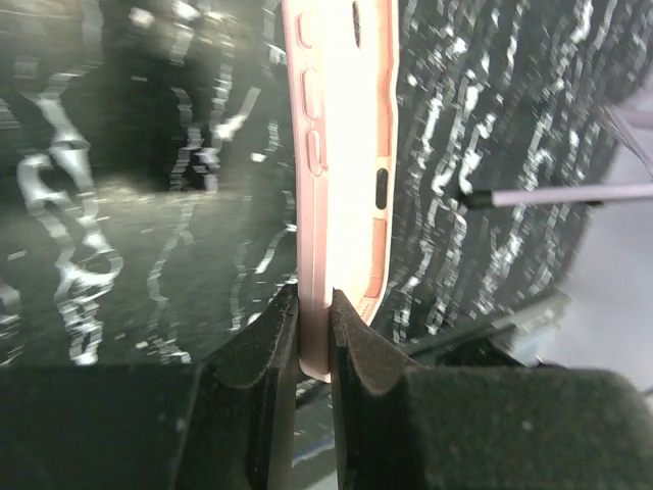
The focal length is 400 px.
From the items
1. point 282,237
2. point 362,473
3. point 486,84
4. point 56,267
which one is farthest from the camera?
point 486,84

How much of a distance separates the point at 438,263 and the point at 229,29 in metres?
0.30

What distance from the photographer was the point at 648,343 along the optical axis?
63.8 centimetres

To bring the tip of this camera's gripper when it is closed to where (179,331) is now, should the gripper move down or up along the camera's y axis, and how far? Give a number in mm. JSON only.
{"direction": "down", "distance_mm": 34}

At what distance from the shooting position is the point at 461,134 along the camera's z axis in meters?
0.35

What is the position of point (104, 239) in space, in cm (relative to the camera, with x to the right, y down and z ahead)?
(-11.1, -0.5, 20.5)

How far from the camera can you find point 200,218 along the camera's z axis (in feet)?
0.76

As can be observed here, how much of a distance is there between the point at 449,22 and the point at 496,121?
122mm

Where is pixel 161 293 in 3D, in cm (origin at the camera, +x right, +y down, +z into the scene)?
(-9.3, 2.7, 23.6)

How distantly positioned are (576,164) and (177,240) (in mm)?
541

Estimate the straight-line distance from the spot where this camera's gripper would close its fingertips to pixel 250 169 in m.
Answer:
0.12

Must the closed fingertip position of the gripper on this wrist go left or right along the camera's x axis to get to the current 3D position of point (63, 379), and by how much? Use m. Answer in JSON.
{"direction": "left", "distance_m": 0.020}

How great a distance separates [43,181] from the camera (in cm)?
17.9

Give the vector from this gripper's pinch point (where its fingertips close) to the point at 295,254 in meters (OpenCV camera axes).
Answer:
(-0.015, -0.014, 0.139)

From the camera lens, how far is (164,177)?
8.32 inches

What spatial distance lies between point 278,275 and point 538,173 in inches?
14.34

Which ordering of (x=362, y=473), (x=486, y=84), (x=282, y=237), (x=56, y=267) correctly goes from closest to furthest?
(x=362, y=473), (x=56, y=267), (x=282, y=237), (x=486, y=84)

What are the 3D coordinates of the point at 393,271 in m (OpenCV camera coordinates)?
(0.068, 0.021, 0.368)

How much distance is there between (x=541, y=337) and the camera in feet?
2.36

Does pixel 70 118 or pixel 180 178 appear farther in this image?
pixel 180 178

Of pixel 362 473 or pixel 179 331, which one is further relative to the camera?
pixel 179 331

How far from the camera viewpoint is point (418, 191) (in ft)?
1.14

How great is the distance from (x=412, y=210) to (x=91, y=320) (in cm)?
25.7

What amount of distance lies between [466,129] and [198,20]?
251 millimetres

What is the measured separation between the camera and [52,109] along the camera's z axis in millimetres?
171

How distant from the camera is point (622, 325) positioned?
2.173 ft
